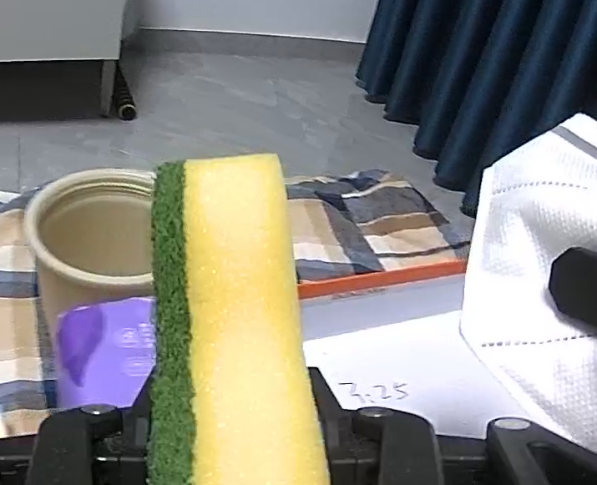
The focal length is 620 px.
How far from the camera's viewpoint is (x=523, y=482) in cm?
7.8

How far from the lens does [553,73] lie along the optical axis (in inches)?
42.46

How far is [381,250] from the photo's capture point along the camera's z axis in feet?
1.558

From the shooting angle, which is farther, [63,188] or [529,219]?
[63,188]

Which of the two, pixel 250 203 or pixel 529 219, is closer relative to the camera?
pixel 250 203

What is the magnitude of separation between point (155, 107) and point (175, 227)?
1385 millimetres

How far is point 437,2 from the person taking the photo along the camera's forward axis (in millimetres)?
1398

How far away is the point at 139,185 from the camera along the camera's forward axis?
30.6cm

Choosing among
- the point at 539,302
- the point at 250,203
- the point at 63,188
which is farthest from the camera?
the point at 63,188

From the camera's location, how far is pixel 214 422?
8.9 cm

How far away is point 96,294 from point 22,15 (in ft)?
3.210

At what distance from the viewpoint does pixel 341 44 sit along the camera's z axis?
1.840 meters

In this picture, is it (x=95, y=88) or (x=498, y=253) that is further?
(x=95, y=88)

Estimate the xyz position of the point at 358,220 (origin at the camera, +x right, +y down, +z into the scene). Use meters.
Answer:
(0.048, -0.017, 0.495)

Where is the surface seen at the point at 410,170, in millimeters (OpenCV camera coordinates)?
(264, -167, 1427)

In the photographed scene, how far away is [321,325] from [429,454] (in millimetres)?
295

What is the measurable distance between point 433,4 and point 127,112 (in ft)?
2.555

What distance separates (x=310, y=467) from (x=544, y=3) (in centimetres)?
118.0

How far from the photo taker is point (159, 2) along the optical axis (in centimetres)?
157.5

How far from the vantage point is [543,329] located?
0.515 ft

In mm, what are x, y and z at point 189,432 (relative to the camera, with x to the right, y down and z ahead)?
(-16, 29, 88)

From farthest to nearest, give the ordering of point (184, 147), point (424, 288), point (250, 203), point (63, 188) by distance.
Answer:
1. point (184, 147)
2. point (424, 288)
3. point (63, 188)
4. point (250, 203)

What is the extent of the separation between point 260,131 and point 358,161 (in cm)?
23.9
